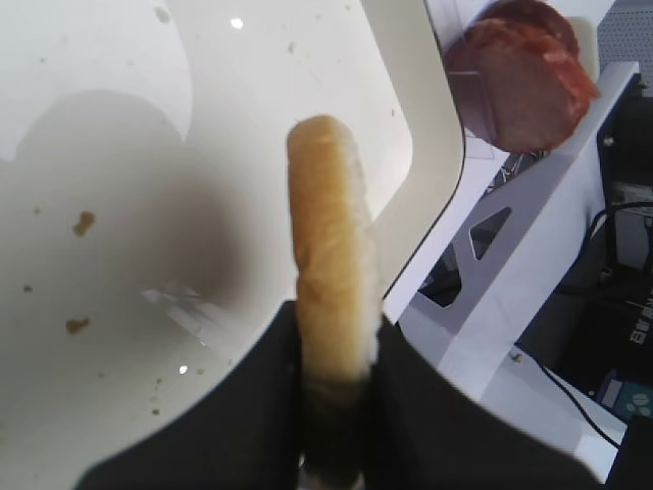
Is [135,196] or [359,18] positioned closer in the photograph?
[135,196]

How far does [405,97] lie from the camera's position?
0.233 meters

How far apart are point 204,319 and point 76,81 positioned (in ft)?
0.297

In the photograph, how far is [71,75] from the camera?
0.443 ft

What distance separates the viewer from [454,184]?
245mm

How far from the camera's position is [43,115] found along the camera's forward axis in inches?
5.20

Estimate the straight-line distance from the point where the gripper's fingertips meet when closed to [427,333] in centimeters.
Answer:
39.6

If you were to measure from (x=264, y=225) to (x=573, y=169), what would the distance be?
0.911 feet

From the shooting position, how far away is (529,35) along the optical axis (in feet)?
0.675

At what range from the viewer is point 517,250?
1.388 feet

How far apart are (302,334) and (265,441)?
3.0 cm

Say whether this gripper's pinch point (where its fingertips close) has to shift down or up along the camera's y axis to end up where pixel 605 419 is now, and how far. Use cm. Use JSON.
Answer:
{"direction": "down", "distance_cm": 15.0}

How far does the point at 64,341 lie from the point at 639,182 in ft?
1.311

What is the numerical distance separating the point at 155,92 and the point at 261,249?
0.071m

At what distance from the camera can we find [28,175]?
133 millimetres

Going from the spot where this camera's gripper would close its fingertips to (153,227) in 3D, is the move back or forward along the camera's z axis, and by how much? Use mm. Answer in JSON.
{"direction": "forward", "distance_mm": 40}

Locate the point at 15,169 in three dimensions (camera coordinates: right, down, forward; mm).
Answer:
(-81, -13, 130)

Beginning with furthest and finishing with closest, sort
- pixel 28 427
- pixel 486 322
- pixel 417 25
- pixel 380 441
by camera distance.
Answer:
pixel 486 322, pixel 417 25, pixel 28 427, pixel 380 441

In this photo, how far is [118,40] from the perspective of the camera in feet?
0.465

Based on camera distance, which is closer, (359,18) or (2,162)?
(2,162)

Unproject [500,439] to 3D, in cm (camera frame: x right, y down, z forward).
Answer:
(2.1, 2.7, 6.3)

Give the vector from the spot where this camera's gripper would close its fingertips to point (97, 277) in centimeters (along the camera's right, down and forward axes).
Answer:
(-7.0, -1.1, 3.1)

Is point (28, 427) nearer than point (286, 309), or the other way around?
point (286, 309)

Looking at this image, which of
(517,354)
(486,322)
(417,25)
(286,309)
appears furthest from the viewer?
(517,354)

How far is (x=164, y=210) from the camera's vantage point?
16.2cm

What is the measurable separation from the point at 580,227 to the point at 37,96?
0.415 m

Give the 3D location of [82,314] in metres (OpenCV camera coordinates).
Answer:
(-0.074, 0.028, 0.151)
